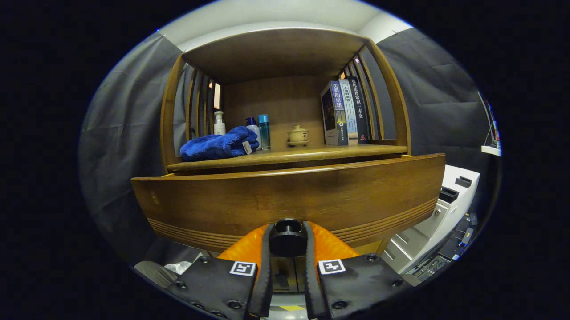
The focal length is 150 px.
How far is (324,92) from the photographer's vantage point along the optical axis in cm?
49.7

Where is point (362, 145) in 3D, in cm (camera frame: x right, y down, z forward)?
(22.2, -7.2, 39.6)

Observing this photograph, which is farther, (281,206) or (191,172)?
(191,172)

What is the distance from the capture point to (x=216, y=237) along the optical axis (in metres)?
0.150

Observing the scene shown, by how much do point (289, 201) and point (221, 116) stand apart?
529 mm

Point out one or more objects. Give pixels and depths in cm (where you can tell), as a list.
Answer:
- books (349,111): 41.0 cm
- countertop (311,154): 26.1 cm
- blue towel (218,144): 28.9 cm
- round knob (287,238)
- little teapot (298,134): 52.2 cm

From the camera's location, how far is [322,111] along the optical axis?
23.67 inches

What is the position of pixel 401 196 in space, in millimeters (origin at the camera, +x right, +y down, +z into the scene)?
(151, 47, 149)

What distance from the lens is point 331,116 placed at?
0.467m

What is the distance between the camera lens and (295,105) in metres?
0.599

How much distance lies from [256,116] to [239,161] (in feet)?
1.411

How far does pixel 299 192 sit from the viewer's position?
144 mm

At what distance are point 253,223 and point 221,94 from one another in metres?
0.691

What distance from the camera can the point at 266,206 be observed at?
0.479 feet

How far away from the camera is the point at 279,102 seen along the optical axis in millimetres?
597

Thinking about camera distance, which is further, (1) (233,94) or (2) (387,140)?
(1) (233,94)

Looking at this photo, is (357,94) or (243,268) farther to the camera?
(357,94)

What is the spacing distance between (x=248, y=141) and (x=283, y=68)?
0.417m
